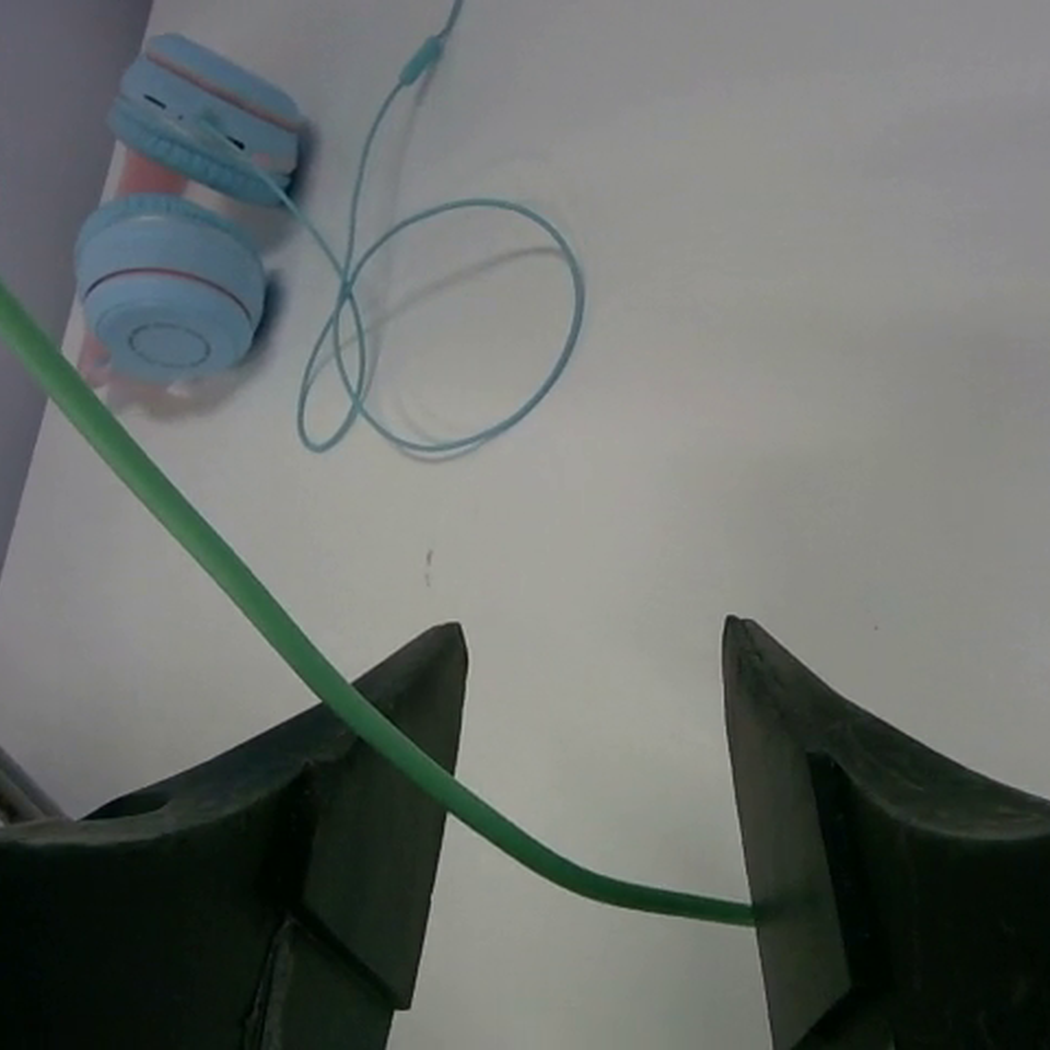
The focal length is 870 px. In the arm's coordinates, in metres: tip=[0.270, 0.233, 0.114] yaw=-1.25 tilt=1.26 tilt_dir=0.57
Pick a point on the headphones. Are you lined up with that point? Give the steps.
Headphones: at (169, 274)
Spot straight below the gripper: (822, 691)
Gap right in the picture ≈ -0.246 m
Gap up in the picture ≈ 0.186 m
Picture right, in the arm's axes = (cos(yaw), sin(yaw)) = (cos(-1.25), sin(-1.25)) = (0.315, -0.949)
Picture up, in the arm's axes = (-sin(yaw), cos(yaw)) = (0.949, 0.315)
Move = gap right · picture right + gap up · picture up = -0.246 · (0.315, -0.949) + 0.186 · (0.949, 0.315) = (0.099, 0.292) m
Target = tip + move = (0.270, 0.233) + (0.099, 0.292) = (0.369, 0.525) m
Length of the move = √(0.099² + 0.292²) = 0.308 m
Lined up (within 0.02 m)? 0.308 ≥ 0.02, so no
